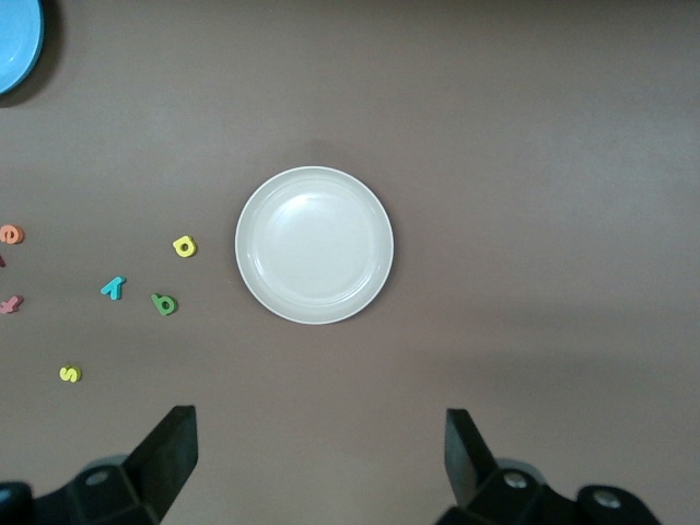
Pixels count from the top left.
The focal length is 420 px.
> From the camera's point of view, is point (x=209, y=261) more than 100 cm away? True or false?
False.
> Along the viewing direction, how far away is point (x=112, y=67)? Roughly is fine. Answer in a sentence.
The distance from the camera to point (x=112, y=67) comes out to 53 cm.
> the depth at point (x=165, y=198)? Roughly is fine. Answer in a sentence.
The z-distance from the camera to point (x=165, y=198) is 55 cm.
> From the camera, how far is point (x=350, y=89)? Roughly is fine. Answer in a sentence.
Seen from the camera, point (x=350, y=89) lies at a depth of 53 cm.
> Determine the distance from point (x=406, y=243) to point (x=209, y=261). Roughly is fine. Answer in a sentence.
Between point (x=406, y=243) and point (x=209, y=261), the distance is 26 cm.
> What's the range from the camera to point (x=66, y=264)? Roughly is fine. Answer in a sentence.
From the viewpoint of this photo, point (x=66, y=264) is 57 cm away.
